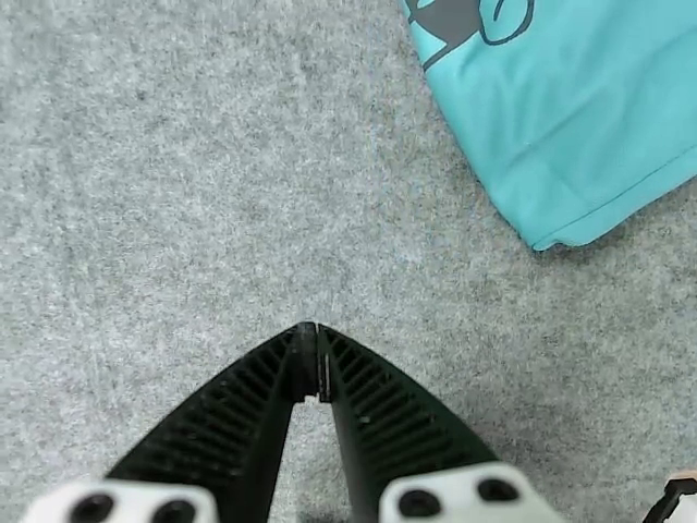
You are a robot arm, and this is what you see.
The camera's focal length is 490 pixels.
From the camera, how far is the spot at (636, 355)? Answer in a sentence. From where the picture was taken, the spot at (636, 355) is about 24.0 centimetres away.
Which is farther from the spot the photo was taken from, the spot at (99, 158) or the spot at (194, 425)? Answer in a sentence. In this photo, of the spot at (99, 158) and the spot at (194, 425), the more distant one is the spot at (99, 158).
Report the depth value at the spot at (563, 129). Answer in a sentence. The depth of the spot at (563, 129) is 19.9 centimetres.
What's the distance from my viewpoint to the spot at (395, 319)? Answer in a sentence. Measured from the camera, the spot at (395, 319) is 23.8 centimetres away.
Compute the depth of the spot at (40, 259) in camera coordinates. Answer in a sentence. The range from the camera to the spot at (40, 259) is 23.2 centimetres.
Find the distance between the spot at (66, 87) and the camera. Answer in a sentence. The camera sees the spot at (66, 87) at a depth of 22.0 centimetres.
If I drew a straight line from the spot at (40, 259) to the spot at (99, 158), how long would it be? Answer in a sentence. The spot at (99, 158) lies at a distance from the spot at (40, 259) of about 5.6 centimetres.
